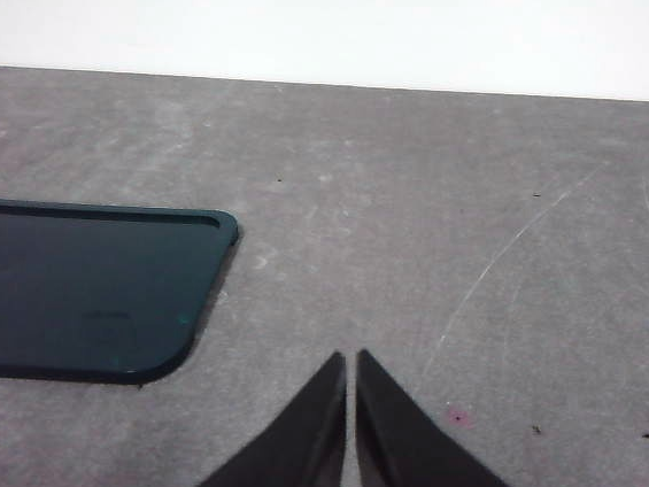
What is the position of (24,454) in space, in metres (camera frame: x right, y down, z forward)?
(-0.131, 0.092, 0.233)

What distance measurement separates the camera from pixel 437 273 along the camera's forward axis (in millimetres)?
346

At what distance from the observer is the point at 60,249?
0.360m

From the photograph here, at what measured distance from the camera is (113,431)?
243 mm

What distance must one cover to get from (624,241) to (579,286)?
0.079m

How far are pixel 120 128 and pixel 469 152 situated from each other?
0.363 meters

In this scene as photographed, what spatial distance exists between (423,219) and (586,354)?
0.161m

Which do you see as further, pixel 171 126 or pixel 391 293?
pixel 171 126

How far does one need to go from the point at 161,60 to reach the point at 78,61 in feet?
0.375

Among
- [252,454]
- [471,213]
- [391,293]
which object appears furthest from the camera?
[471,213]

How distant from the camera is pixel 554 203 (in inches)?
17.01

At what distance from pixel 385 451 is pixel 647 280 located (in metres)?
0.335

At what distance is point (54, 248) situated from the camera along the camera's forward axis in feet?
1.184

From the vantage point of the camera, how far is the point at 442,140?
0.544 metres

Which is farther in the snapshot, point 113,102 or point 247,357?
point 113,102

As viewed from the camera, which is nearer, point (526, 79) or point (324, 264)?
point (324, 264)

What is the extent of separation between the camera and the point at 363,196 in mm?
437

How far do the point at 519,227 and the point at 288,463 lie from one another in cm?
36.1

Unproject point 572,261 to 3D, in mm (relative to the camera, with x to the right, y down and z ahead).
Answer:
(176, 13, 361)

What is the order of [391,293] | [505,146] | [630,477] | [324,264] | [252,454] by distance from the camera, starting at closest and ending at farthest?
1. [252,454]
2. [630,477]
3. [391,293]
4. [324,264]
5. [505,146]

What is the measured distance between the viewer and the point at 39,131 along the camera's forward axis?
541mm

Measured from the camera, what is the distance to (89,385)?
0.266 m

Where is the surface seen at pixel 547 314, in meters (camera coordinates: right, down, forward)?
(0.137, 0.043, 0.313)
